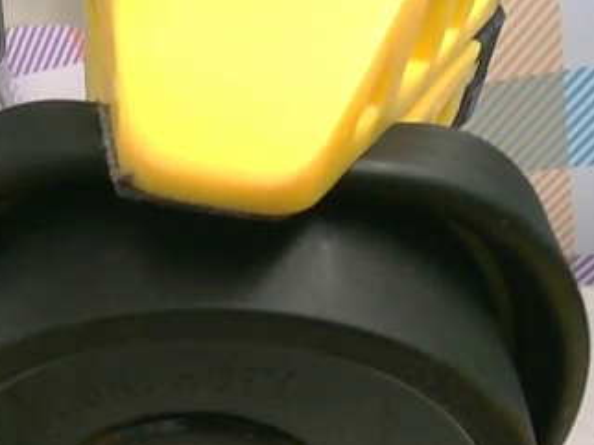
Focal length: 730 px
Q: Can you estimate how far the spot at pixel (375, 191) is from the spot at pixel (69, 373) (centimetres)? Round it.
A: 3 cm
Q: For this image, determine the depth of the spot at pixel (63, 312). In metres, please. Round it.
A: 0.06 m
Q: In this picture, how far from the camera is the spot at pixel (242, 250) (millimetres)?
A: 60 mm
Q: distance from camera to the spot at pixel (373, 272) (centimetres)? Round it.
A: 6 cm
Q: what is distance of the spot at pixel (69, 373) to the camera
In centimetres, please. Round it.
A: 6 cm
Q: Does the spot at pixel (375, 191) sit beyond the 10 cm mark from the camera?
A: no
